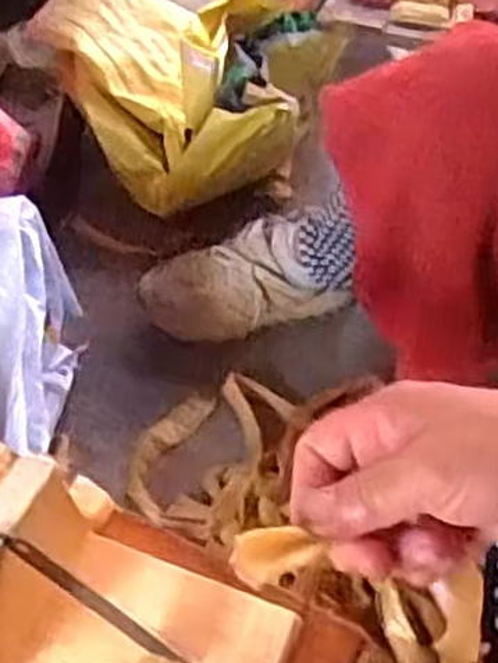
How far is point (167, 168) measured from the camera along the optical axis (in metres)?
1.120

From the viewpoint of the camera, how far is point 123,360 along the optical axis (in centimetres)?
108.0

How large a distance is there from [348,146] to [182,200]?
0.402 meters

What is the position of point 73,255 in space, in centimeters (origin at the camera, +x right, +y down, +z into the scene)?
(-21.1, -9.2, 117.2)

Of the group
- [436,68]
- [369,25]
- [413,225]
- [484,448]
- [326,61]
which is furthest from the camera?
[326,61]

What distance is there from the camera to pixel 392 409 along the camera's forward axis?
37.2cm

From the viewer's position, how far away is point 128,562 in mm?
438

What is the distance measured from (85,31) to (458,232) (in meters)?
0.566

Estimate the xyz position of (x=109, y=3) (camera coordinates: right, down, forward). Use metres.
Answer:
(-0.167, -0.393, 1.159)

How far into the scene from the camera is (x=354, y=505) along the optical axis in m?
0.364

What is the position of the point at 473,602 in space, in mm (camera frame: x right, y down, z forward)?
(93, 112, 398)

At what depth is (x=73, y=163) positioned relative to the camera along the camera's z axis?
1.396m

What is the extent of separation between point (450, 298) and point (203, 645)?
0.509 meters

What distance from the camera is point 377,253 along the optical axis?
82.9cm

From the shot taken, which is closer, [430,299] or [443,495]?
[443,495]

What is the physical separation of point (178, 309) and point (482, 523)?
739 millimetres

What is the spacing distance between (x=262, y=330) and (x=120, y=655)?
2.325 feet

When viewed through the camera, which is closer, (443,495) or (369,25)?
(443,495)

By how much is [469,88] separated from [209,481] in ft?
1.548

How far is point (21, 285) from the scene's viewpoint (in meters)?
0.909

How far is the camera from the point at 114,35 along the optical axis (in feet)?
3.764

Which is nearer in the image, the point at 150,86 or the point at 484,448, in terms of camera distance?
the point at 484,448

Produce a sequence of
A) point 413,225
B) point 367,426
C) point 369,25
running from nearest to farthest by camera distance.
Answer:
point 367,426
point 413,225
point 369,25
